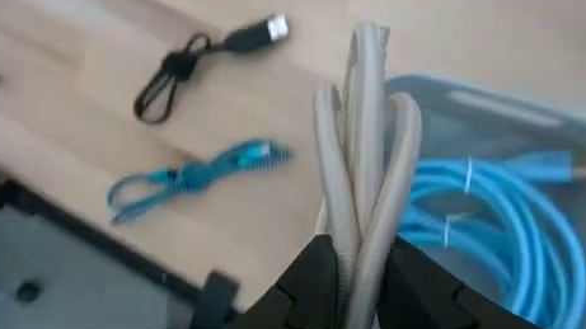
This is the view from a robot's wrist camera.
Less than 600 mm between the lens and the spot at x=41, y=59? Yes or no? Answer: yes
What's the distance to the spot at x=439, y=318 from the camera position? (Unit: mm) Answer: about 60 mm
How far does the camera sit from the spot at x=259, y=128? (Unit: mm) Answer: about 308 mm
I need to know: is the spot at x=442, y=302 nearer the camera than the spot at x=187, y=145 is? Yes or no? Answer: yes
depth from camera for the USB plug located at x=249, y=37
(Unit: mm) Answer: about 291 mm
